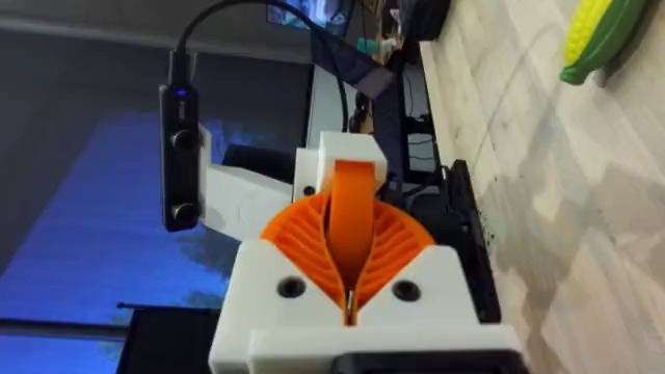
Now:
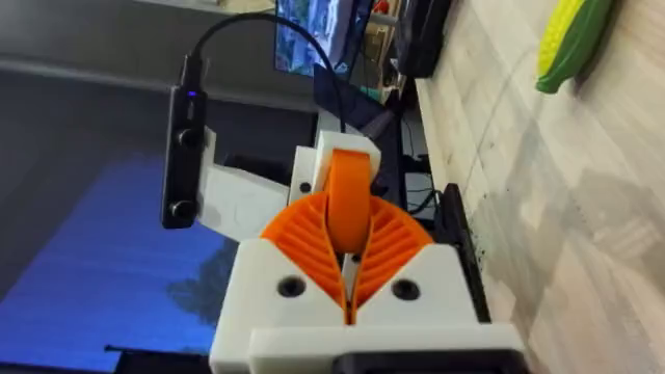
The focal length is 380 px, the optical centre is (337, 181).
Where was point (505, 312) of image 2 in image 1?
[516, 299]
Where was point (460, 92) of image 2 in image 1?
[470, 61]
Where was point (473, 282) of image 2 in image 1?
[481, 267]
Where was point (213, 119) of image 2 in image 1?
[205, 74]
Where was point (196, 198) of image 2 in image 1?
[198, 199]
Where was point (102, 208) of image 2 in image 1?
[100, 170]
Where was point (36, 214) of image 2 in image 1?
[35, 178]
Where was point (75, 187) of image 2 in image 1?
[70, 149]
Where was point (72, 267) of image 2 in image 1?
[76, 229]
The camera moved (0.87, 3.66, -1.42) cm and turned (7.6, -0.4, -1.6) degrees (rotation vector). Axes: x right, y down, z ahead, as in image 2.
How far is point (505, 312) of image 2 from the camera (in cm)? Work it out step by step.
Same point in image 1: (516, 299)
Lens distortion: small
Corrected for the turn = (516, 299) rotated by (-7.6, 0.4, 1.6) degrees = (525, 363)
Parallax in y = 363 - 312 = 51 px
Pixels from centre = 363 - 181 = 182 px
Depth = (focal length * move down - pixels from centre * move ahead) / parallax = (380 * 3.66 - 182 * (-1.42)) / 51 = (1390.8 - (-258.44)) / 51 = 1649.24 / 51 = 32.3 cm
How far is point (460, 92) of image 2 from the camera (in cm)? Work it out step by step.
Same point in image 1: (470, 61)
Lens distortion: small
Corrected for the turn = (470, 61) rotated by (-7.6, 0.4, 1.6) degrees = (471, 118)
Parallax in y = 118 - 92 = 26 px
Pixels from centre = 118 - 181 = -63 px
Depth = (focal length * move down - pixels from centre * move ahead) / parallax = (380 * 3.66 - (-63) * (-1.42)) / 26 = (1390.8 - 89.46) / 26 = 1301.34 / 26 = 50.1 cm
